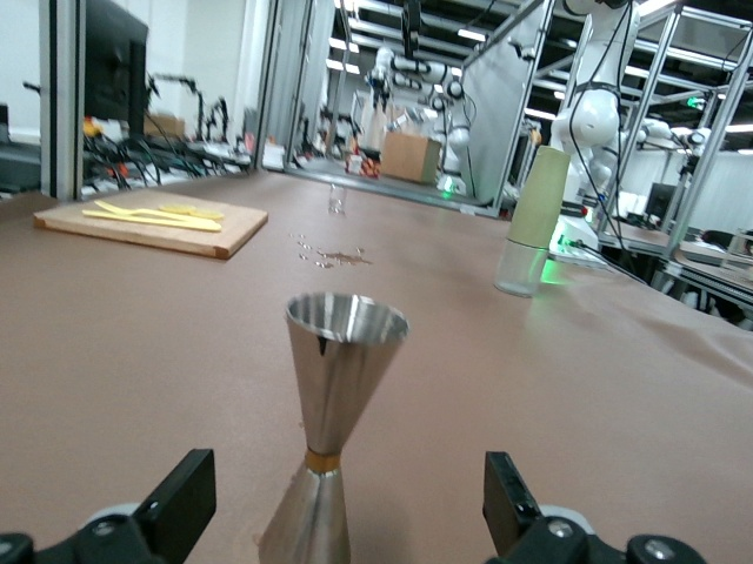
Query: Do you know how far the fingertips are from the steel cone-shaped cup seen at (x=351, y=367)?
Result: 34 mm
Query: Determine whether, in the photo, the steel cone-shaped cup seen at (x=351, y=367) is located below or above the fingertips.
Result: above
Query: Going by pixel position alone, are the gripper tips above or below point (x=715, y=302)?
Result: below
